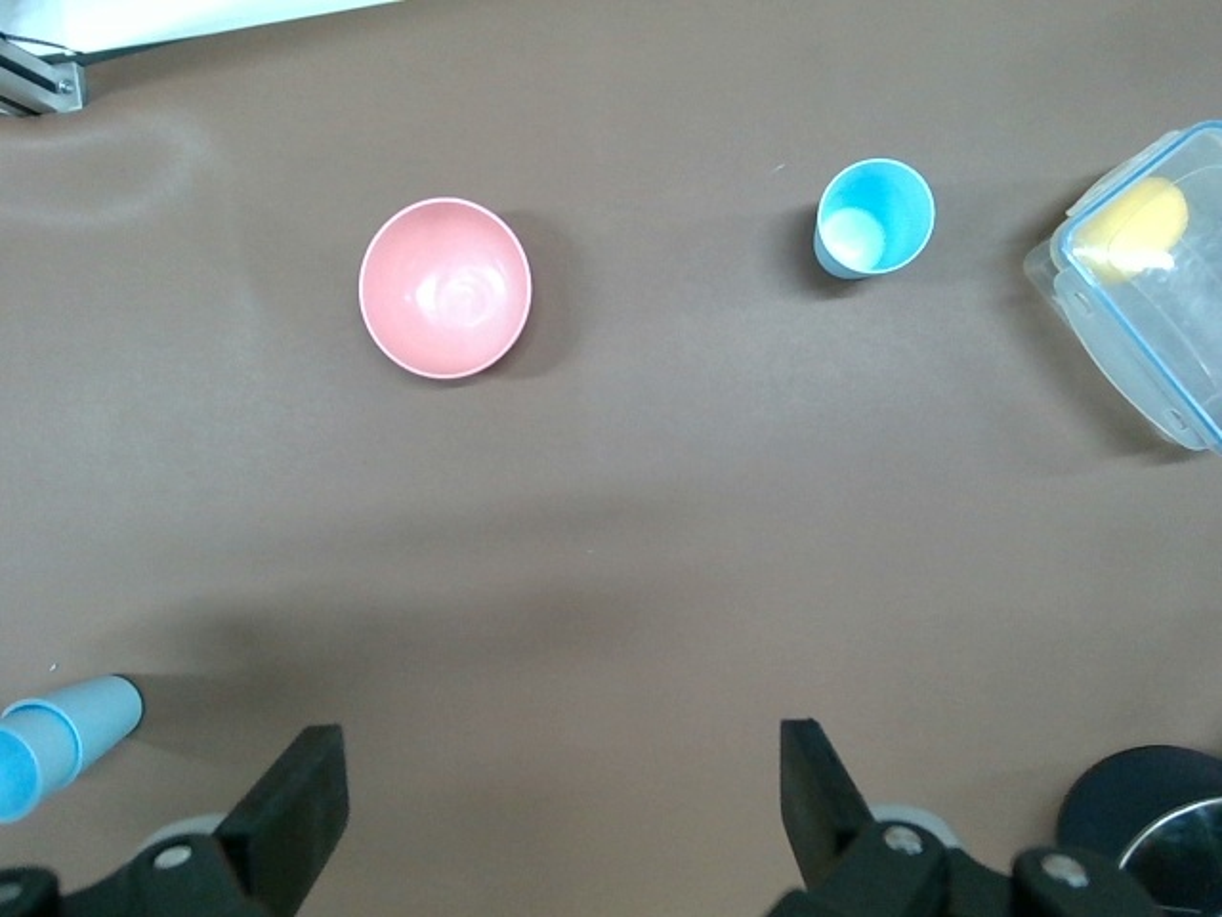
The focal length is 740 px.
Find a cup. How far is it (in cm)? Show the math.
Position in the image: (875, 209)
Endpoints: (874, 159), (874, 274)
Size in the image = 274 - 159 = 115 px
Actual size ~ 8.6 cm
Depth = focal length * actual size / size in the image = 740 * 8.6 / 115 = 55.3 cm
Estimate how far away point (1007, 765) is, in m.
0.591
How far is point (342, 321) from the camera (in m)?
0.624
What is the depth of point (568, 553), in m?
0.617
